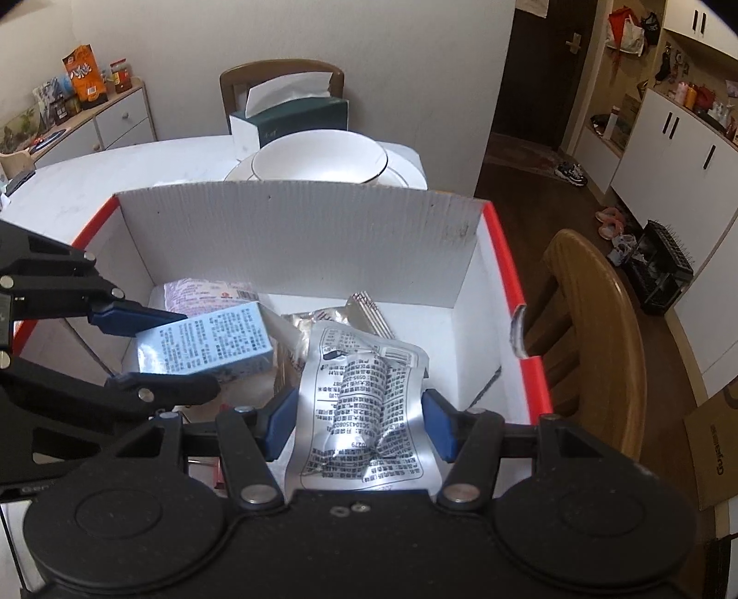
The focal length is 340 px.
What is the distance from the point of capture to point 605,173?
1.81 m

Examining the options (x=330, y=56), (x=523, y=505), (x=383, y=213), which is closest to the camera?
(x=523, y=505)

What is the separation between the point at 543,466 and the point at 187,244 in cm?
26.7

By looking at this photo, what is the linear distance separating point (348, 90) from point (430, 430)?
1.14 metres

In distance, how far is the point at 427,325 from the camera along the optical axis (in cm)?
26.7

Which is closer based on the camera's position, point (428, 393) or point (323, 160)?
point (428, 393)

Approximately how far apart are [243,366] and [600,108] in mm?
2992

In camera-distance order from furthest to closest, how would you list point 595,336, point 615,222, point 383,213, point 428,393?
point 615,222 → point 595,336 → point 383,213 → point 428,393

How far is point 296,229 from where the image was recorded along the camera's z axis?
0.23 meters

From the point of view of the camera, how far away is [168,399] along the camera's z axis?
0.414ft

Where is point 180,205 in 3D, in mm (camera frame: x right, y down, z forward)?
(-130, -78, 213)

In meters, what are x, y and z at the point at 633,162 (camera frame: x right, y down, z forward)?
(1.675, -0.937, 1.463)

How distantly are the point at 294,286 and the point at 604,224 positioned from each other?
2.15m

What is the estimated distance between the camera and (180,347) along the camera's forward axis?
149 mm

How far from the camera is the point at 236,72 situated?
864mm

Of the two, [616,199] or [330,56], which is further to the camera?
[616,199]

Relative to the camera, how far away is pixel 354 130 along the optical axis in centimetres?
106.7

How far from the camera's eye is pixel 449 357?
250mm

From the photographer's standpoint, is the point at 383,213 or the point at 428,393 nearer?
the point at 428,393

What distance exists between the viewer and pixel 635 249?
4.617 ft

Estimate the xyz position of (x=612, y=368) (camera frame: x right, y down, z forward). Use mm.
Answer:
(216, 47, 236)

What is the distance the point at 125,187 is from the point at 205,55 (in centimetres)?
83.3

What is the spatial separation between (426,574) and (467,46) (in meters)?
1.19
